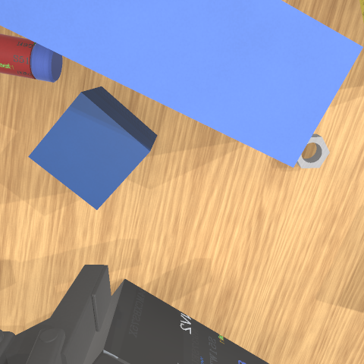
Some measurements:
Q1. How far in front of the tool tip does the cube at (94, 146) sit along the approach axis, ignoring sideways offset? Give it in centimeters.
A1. 3.1

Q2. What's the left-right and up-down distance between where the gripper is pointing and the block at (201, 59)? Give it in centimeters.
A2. left 1.6 and up 8.0

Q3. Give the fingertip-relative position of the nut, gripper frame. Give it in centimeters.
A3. right 4.3, up 3.1 and forward 6.4

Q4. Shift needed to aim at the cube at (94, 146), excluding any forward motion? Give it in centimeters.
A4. left 6.1 and up 4.5

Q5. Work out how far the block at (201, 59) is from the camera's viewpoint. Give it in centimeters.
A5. 12.4

